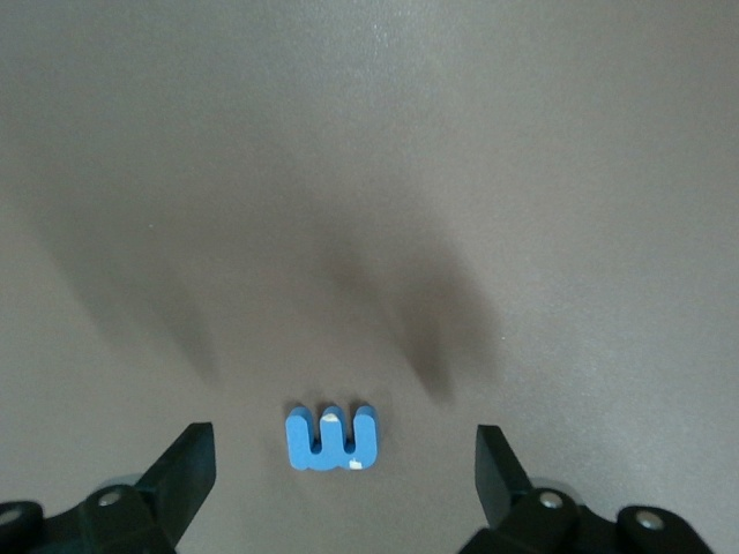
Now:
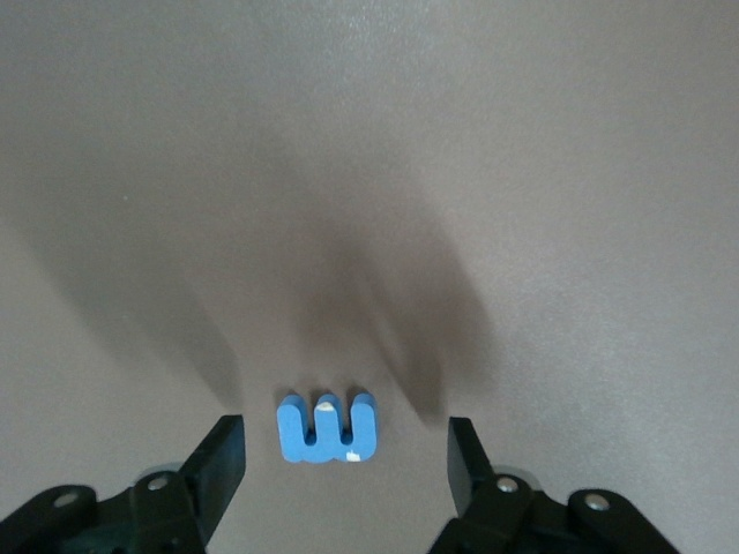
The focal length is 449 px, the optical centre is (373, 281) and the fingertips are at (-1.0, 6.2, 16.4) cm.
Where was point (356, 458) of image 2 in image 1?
[358, 466]
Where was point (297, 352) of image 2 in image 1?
[303, 365]
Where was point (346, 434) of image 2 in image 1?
[349, 443]
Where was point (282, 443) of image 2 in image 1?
[290, 452]
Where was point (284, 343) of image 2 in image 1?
[293, 358]
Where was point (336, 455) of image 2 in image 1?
[340, 463]
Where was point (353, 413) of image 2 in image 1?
[356, 424]
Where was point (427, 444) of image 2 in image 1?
[425, 454]
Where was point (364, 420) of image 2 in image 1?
[366, 431]
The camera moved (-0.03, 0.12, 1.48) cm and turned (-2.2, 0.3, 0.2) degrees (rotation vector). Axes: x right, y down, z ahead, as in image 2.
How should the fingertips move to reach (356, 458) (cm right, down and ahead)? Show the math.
Same point in image 1: (358, 466)
Lens distortion: small
Without the rotation = (358, 466) rotated by (2.2, -0.3, -0.2) degrees = (356, 446)
Disparity in y = 446 − 458 = -12 px
Pixels from centre = 446 − 281 = 165 px
Depth = (focal length × move down − pixels from centre × move ahead) / disparity = (449 × 0.12 − 165 × 1.48) / (-12) = (53.88 − 244.2) / (-12) = -190.32 / (-12) = 15.9 cm
Right of the camera = (x − centre x) × depth / focal length = (356 − 373) × 15.9 / 449 = -0.6 cm
Down from the camera = (y − centre y) × depth / focal length = (458 − 281) × 15.9 / 449 = 6.3 cm
Offset = (right, down, depth) − fingertips = (-0.6, 6.3, 15.9) − (-1.0, 6.2, 16.4) = (0.4, 0.1, -0.5) cm
Between the fingers? yes
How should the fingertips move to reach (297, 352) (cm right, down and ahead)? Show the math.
Same point in image 1: (303, 365)
Lens distortion: small
Without the rotation = (303, 365) rotated by (2.2, -0.3, -0.2) degrees = (301, 348)
Disparity in x = 301 − 297 = 4 px, too small to triangulate
Depth by eye ≈ 16.7 cm
Right of the camera = (x − centre x) × depth / focal length = (297 − 373) × 16.7 / 449 = -2.8 cm
Down from the camera = (y − centre y) × depth / focal length = (352 − 281) × 16.7 / 449 = 2.6 cm
Offset = (right, down, depth) − fingertips = (-2.8, 2.6, 16.7) − (-1.0, 6.2, 16.4) = (-1.8, -3.6, 0.3) cm
Between the fingers? no
